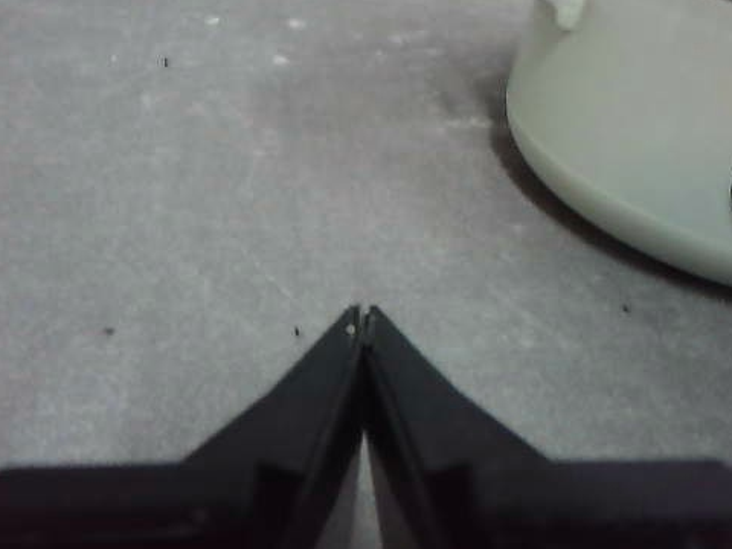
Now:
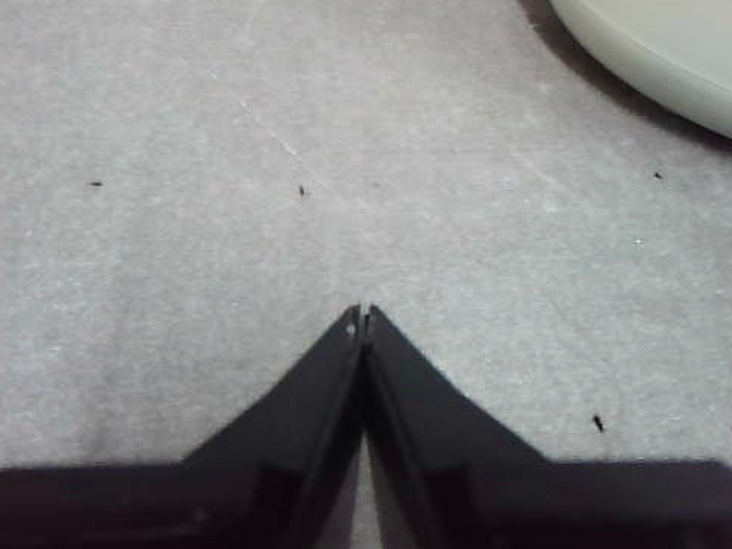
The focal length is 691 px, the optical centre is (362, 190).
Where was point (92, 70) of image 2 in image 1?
[107, 225]
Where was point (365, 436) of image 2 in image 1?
on the gripper
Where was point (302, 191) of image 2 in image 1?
[297, 332]
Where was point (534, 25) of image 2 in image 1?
[507, 170]
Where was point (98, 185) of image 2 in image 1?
[110, 332]
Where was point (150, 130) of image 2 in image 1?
[159, 279]
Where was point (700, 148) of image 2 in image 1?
[664, 282]
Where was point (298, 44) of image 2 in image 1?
[293, 195]
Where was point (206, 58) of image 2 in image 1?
[211, 210]
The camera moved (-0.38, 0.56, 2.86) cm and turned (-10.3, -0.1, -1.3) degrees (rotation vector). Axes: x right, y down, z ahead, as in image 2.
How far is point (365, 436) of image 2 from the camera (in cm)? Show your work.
In image 1: it moves with the camera, so can't triangulate
Depth: about 11.9 cm
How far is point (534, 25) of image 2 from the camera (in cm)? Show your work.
In image 1: (507, 170)
Lens distortion: small
With the camera's turn undone = (507, 170) rotated by (10.3, 0.1, 1.3) degrees = (513, 47)
Parallax in y = 47 - 25 = 22 px
Pixels from centre = 47 - 190 = -143 px
Depth = (focal length * move down - pixels from centre * move ahead) / parallax = (691 * 0.56 - (-143) * 2.86) / 22 = (386.96 - (-408.98)) / 22 = 795.94 / 22 = 36.2 cm
